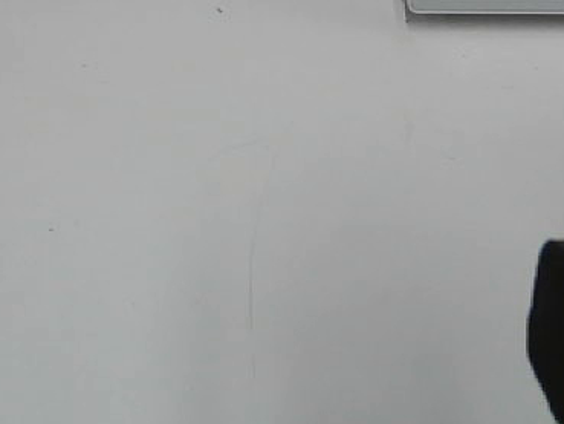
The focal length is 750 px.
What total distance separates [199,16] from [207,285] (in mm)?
223

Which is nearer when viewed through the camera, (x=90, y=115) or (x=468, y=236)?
(x=468, y=236)

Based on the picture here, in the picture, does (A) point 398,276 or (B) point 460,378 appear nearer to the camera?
(B) point 460,378

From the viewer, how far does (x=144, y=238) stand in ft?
1.40

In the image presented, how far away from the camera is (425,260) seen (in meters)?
0.42

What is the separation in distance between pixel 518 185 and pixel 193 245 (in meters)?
0.19

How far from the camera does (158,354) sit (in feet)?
1.27

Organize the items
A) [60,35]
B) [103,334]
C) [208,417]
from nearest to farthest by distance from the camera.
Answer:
1. [208,417]
2. [103,334]
3. [60,35]

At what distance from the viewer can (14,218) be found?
0.43m

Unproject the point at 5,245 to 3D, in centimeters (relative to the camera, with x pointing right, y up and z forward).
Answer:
(-15.7, -1.9, 42.3)

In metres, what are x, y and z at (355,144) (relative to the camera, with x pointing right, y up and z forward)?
(0.045, 0.042, 0.467)

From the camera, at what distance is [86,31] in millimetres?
528

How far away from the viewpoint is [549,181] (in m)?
0.45

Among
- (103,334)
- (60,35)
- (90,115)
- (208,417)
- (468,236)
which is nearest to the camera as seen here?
(208,417)

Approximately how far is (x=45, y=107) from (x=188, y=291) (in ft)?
0.56

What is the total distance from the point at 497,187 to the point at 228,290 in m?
0.17

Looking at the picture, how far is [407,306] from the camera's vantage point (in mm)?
403

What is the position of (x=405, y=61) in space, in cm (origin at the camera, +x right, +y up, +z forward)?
(8.3, 10.1, 50.8)

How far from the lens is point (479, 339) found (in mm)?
393

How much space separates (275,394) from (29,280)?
0.15 m

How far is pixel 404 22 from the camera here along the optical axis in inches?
20.94

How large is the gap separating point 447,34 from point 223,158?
186mm

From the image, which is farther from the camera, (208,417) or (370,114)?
(370,114)
